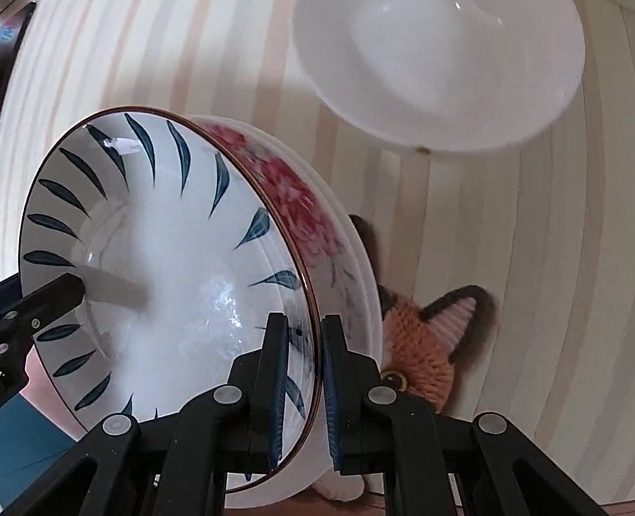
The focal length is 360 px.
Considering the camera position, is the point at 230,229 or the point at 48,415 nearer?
the point at 230,229

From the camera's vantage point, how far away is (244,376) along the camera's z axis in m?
0.09

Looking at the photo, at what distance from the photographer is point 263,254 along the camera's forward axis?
141 millimetres

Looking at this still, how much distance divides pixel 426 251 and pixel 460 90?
0.08 m

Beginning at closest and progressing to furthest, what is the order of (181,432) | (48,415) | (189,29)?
(181,432) < (189,29) < (48,415)

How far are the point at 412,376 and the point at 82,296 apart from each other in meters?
0.18

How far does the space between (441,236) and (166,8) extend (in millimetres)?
246

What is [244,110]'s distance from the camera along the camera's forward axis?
186mm

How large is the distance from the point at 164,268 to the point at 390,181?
11.2 centimetres

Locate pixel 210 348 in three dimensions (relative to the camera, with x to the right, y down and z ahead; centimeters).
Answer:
(-4.6, 4.0, 15.0)

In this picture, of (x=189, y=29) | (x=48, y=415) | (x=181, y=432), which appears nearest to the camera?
(x=181, y=432)

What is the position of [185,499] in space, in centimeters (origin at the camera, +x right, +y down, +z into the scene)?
(-2.1, 4.0, 4.7)

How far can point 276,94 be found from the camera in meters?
0.18

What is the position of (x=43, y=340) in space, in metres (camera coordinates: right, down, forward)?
(-0.155, 0.051, 0.159)

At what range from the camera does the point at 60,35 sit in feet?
0.82

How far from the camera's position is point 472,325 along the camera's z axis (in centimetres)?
15.6

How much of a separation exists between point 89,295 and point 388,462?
17.4 cm

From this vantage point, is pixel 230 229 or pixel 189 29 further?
pixel 189 29

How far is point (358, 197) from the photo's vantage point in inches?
6.67

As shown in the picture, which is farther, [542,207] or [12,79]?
[12,79]

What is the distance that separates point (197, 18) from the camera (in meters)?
0.20

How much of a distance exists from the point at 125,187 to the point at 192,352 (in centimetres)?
8.5

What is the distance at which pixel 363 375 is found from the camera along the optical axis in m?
0.09
